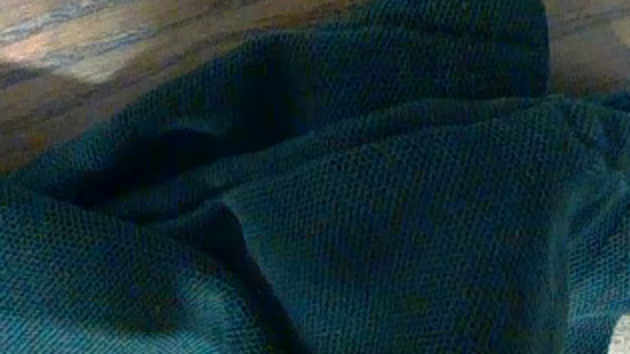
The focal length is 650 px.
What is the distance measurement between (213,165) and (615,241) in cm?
6.9

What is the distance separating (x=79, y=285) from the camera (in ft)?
0.336

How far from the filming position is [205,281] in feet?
0.330

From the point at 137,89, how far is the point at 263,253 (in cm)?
4.1

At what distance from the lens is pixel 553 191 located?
9.1 centimetres

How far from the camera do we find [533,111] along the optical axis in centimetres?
9.3

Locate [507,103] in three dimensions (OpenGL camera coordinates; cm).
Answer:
(2.9, 1.1, -9.5)

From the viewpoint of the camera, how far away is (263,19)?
111 millimetres

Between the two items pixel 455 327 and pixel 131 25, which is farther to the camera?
pixel 131 25

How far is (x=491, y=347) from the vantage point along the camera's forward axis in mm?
85

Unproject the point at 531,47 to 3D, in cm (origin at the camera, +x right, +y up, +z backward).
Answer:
(3.5, 2.1, -10.5)

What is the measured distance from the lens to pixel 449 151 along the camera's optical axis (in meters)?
0.091

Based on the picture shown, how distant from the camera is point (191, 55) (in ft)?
0.372

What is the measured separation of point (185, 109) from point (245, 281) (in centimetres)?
3.0

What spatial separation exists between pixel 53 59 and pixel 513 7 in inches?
3.05

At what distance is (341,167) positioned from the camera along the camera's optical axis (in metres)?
0.093

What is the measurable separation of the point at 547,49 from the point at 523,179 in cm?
2.8

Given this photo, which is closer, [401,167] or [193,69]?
[401,167]

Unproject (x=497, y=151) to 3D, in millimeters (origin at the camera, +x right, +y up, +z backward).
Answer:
(26, 4, -91)

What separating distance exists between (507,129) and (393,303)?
1.16 inches
